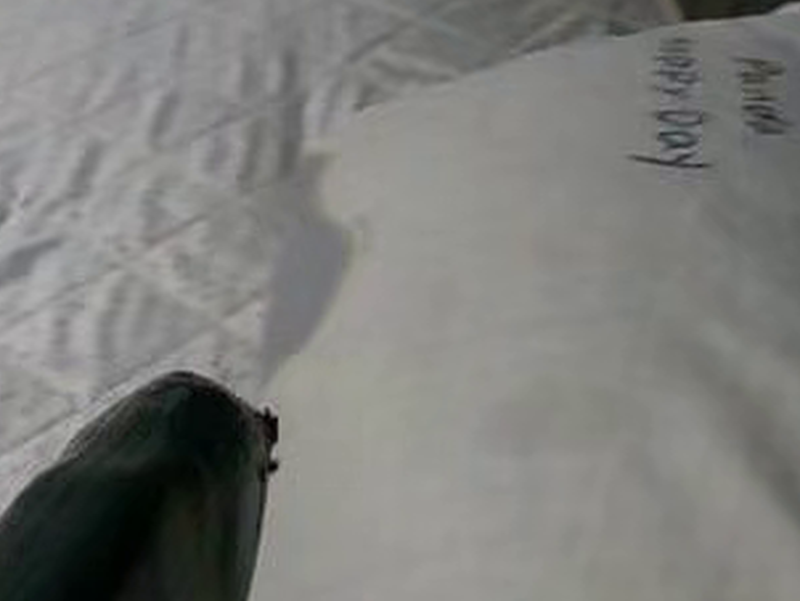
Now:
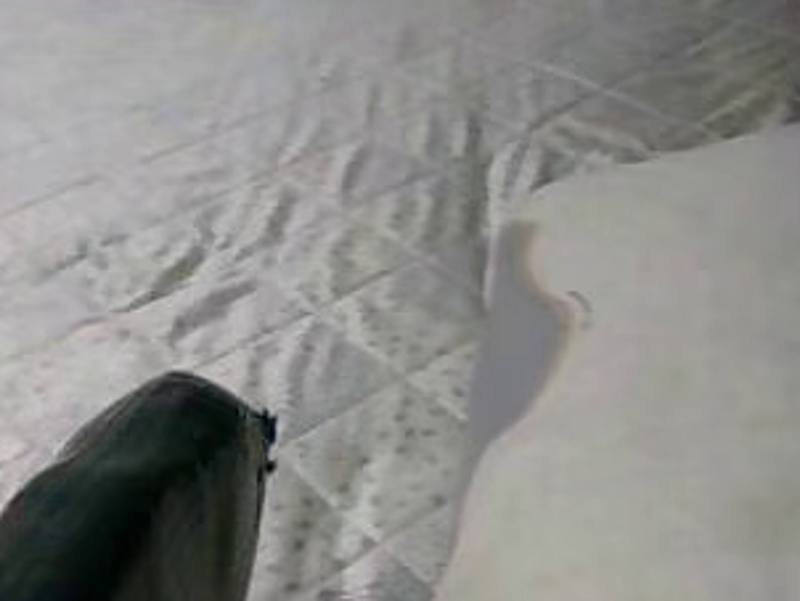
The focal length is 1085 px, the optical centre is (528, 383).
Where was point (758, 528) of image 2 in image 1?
[518, 429]
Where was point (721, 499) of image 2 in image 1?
[485, 404]
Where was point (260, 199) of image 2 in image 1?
[65, 151]
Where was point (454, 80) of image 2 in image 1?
[267, 18]
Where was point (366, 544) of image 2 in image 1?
hidden
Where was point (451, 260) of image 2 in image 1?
[267, 201]
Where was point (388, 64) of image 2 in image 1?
[198, 5]
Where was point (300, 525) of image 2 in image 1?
hidden
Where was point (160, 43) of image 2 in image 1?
out of view
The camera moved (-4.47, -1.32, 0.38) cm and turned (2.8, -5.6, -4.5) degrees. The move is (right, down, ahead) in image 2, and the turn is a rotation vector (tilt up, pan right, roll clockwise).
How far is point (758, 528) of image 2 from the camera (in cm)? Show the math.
Same point in image 1: (518, 429)
Lens distortion: small
Without the rotation = (518, 429) rotated by (-2.8, 5.6, 4.5) degrees = (619, 486)
Parallax in x = 619 - 758 = -139 px
Pixels from centre = 619 - 528 = 91 px
Depth = (focal length * move right - pixels from centre * move ahead) / parallax = (1085 * (-4.47) - 91 * 0.38) / (-139) = (-4849.95 - 34.58) / (-139) = -4884.53 / (-139) = 35.1 cm
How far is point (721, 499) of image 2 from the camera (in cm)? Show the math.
Same point in image 1: (485, 404)
Lens distortion: small
Without the rotation = (485, 404) rotated by (-2.8, 5.6, 4.5) degrees = (587, 458)
Parallax in x = 587 - 721 = -134 px
Pixels from centre = 587 - 528 = 59 px
Depth = (focal length * move right - pixels from centre * move ahead) / parallax = (1085 * (-4.47) - 59 * 0.38) / (-134) = (-4849.95 - 22.42) / (-134) = -4872.37 / (-134) = 36.4 cm
